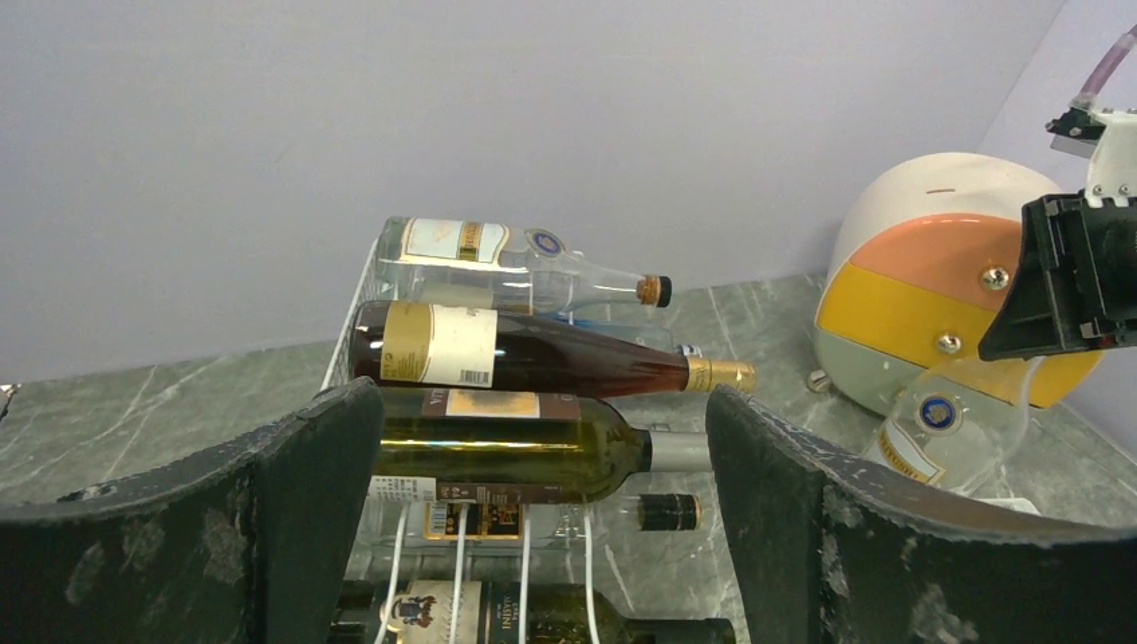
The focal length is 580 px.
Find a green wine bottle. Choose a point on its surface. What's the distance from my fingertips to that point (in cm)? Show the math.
Where the fingertips would meet: pixel (543, 393), depth ≈ 14.9 cm
Green wine bottle: pixel (483, 446), depth ≈ 36.2 cm
Forward = object depth − fingertip depth = 36.2 − 14.9 = 21.3 cm
Right of the fingertips ≈ -4.6 cm
Down from the fingertips ≈ 5.8 cm
Total distance = √(forward² + right² + down²) = √(21.3² + (-4.6)² + 5.8²) = 22.5 cm
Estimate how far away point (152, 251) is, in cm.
53.8
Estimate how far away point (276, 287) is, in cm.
60.0
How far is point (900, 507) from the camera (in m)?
0.072
